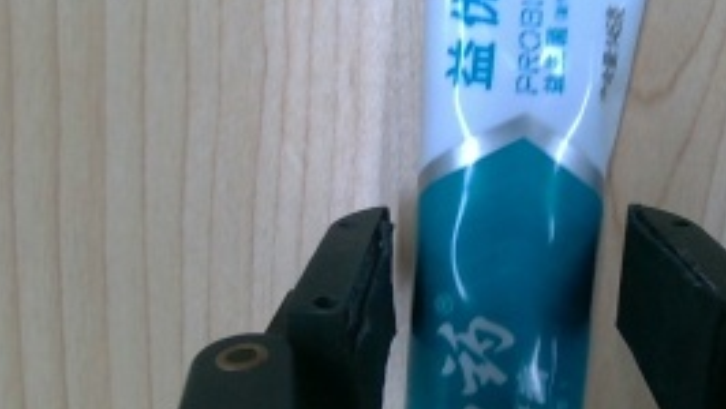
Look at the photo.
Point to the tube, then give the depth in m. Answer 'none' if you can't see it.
<511, 290>, 0.09 m
